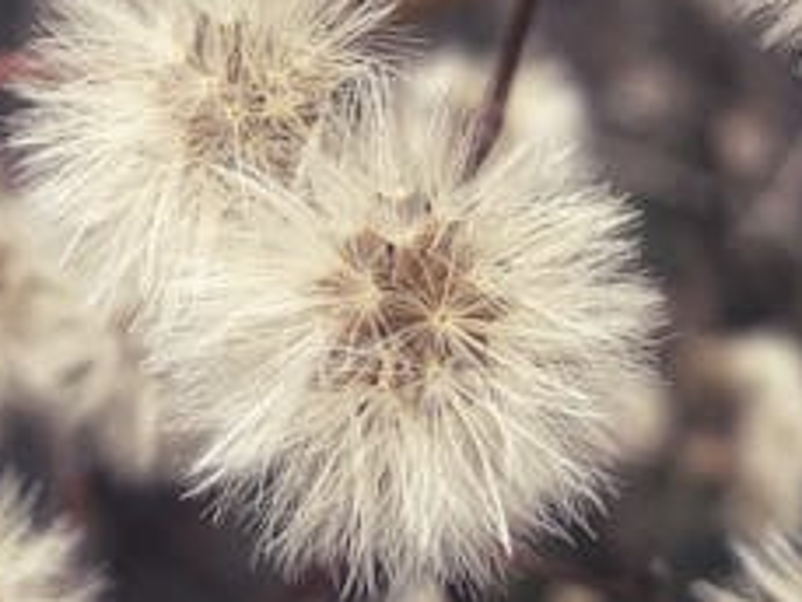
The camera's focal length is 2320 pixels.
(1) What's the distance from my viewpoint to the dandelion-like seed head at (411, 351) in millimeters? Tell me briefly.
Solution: Somewhere near 90 mm.
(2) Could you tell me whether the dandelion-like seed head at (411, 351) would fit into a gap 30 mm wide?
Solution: Yes
